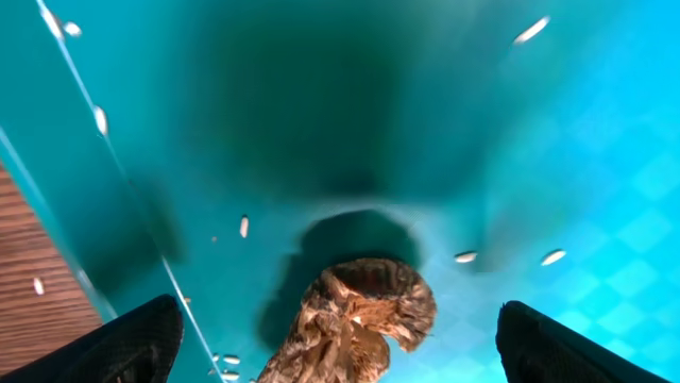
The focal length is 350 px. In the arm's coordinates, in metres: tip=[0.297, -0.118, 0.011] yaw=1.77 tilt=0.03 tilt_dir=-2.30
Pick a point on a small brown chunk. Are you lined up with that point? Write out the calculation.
Small brown chunk: at (367, 303)
Spot straight below the gripper: (338, 310)
Gap right in the picture ≈ 0.008 m
Gap up in the picture ≈ 0.000 m
Picture right, in the arm's axes = (cos(yaw), sin(yaw)) = (cos(1.77), sin(1.77)) = (-0.198, 0.980)
Picture up, in the arm's axes = (-sin(yaw), cos(yaw)) = (-0.980, -0.198)
Move = gap right · picture right + gap up · picture up = 0.008 · (-0.198, 0.980) + 0.000 · (-0.980, -0.198) = (-0.002, 0.008) m
Goal = tip + move = (0.297, -0.118) + (-0.002, 0.008) = (0.295, -0.110) m
Length of the move = √((-0.002)² + 0.008²) = 0.008 m
Lined up (within 0.02 m)? 0.008 < 0.02, so yes
